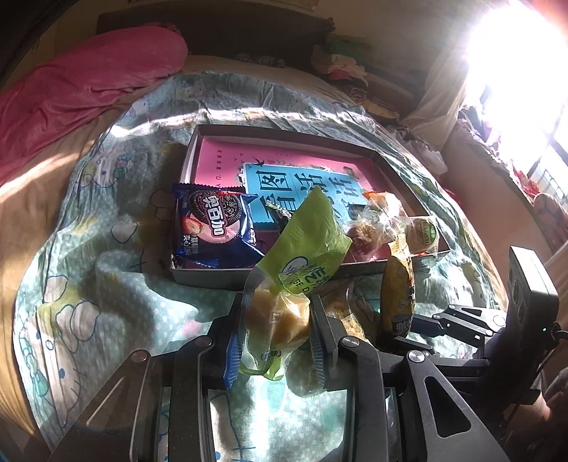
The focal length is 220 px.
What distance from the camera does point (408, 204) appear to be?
0.285 metres

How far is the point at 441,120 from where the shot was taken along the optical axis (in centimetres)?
114.6

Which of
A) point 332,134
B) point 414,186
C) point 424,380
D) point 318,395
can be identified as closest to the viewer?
point 424,380

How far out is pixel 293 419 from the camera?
113 millimetres

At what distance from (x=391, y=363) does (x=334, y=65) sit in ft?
5.881

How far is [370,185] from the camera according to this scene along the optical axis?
0.308 metres

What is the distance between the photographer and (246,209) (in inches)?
6.24

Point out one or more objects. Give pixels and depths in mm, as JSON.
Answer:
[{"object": "blue Oreo pack", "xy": [213, 227], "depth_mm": 142}, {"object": "green-topped snack packet", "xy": [305, 245], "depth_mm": 96}, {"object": "blue-and-pink book", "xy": [295, 177], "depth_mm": 268}, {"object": "cartoon-print bedspread", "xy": [107, 284], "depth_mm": 115}]

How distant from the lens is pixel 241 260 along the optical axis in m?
0.145

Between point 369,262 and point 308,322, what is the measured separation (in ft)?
0.306

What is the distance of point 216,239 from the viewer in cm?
13.8

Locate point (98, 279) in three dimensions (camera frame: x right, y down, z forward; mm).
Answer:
(-130, 26, 116)

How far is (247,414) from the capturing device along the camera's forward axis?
10.1cm

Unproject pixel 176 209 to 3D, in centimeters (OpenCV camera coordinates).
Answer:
(-7.5, -2.4, 14.6)

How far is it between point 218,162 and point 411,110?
1909mm

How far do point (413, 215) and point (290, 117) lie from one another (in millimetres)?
352

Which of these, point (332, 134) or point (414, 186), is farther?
point (332, 134)

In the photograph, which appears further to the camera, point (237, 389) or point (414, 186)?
point (414, 186)
